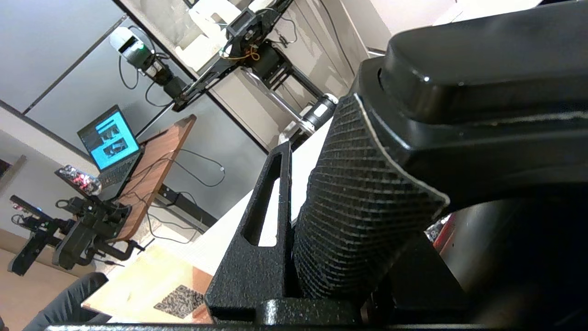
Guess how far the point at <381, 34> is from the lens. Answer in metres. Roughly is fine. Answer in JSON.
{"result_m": 1.16}
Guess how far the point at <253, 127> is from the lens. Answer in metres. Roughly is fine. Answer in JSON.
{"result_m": 1.79}
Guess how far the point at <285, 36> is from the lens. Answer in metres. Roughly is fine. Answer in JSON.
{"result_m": 1.41}
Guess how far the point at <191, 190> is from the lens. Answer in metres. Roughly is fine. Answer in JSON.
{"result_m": 1.68}
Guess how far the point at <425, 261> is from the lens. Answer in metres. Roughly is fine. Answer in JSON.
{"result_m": 0.08}
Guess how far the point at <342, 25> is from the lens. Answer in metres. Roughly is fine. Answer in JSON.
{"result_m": 1.30}
